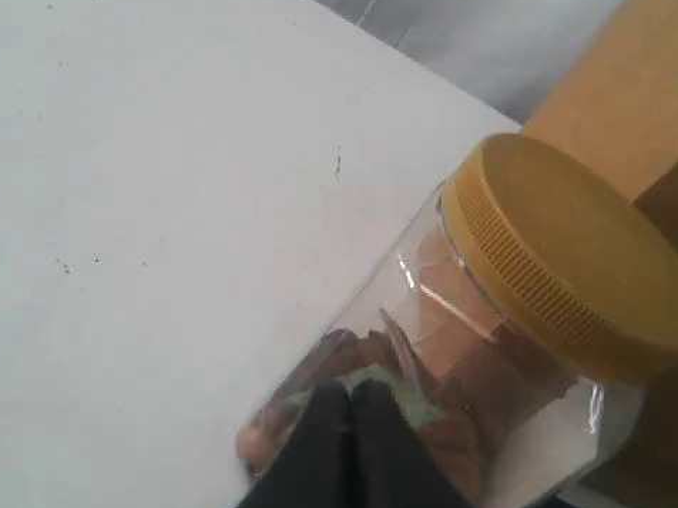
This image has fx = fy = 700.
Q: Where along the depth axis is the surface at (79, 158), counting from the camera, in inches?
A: About 14.3 in
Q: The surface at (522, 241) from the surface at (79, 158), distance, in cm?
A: About 25.4 cm
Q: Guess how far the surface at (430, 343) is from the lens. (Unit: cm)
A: About 22.0 cm
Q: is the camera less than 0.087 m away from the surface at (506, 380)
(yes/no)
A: No
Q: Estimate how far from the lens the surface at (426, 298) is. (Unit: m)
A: About 0.216 m
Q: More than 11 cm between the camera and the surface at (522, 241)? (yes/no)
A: Yes
